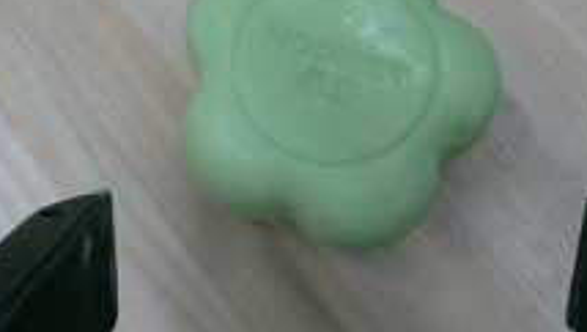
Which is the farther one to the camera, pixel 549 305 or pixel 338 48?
pixel 549 305

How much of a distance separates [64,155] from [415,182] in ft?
0.282

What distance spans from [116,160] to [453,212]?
0.083 meters

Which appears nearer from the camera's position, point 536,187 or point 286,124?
point 286,124

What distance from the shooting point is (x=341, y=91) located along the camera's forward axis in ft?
0.365

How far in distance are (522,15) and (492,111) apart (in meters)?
0.049

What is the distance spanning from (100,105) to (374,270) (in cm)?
7.8

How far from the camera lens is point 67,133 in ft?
0.478

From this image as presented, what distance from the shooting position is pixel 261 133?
0.110 m

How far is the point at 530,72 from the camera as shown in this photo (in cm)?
15.0

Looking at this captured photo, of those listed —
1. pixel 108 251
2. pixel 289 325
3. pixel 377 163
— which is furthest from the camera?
pixel 289 325

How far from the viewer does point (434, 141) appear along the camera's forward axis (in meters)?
0.112

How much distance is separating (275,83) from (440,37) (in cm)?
3.3

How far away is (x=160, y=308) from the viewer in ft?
0.455

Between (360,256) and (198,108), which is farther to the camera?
(360,256)

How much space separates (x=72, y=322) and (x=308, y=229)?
51 mm

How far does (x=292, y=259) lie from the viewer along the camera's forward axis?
141 millimetres

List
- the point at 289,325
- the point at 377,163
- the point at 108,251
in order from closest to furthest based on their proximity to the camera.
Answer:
the point at 108,251
the point at 377,163
the point at 289,325

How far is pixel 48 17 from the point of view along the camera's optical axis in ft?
0.495

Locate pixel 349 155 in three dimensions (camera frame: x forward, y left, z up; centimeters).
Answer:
(10.9, -1.0, 0.2)

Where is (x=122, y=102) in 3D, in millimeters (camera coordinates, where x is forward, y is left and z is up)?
(147, 43, 16)

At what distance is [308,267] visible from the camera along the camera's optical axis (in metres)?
0.141

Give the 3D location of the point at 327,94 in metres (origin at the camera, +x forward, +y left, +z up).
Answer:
(0.111, -0.006, 0.013)
